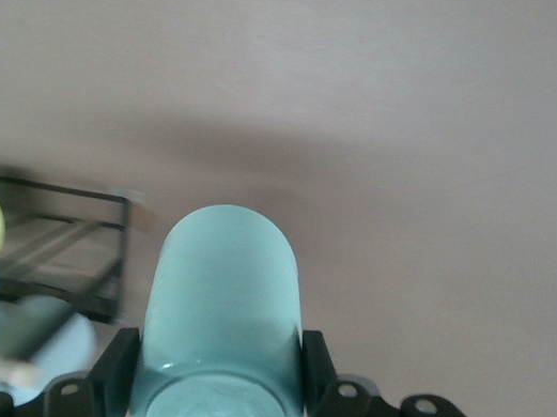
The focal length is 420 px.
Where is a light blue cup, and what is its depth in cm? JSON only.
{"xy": [218, 369], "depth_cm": 12.3}
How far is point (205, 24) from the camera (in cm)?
34.7
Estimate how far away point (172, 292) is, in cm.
15.7
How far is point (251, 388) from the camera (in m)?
0.124
